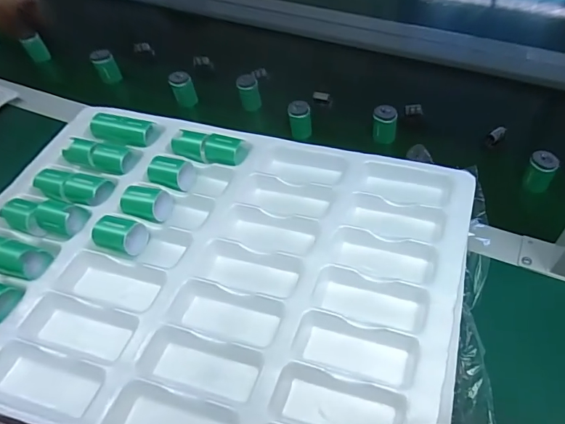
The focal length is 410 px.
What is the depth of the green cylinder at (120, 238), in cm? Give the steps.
Edge pixels: (93, 226), (147, 243)
Real size ≈ 5.2 cm
Size in the image = √((147 - 93)² + (243 - 226)²) = 57 px
Depth = focal length · real size / size in the image = 410 · 5.2 / 57 = 37.4 cm
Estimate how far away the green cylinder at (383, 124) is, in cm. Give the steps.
Edge pixels: (385, 104), (385, 144)
Real size ≈ 5.2 cm
Size in the image = 144 - 104 = 40 px
Depth = focal length · real size / size in the image = 410 · 5.2 / 40 = 53.3 cm
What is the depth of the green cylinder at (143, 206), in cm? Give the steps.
Edge pixels: (122, 194), (172, 210)
Real size ≈ 5.1 cm
Size in the image = √((172 - 122)² + (210 - 194)²) = 52 px
Depth = focal length · real size / size in the image = 410 · 5.1 / 52 = 40.2 cm
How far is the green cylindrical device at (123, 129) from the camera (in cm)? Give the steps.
Edge pixels: (89, 124), (155, 137)
Real size ≈ 7.5 cm
Size in the image = √((155 - 89)² + (137 - 124)²) = 67 px
Depth = focal length · real size / size in the image = 410 · 7.5 / 67 = 45.9 cm
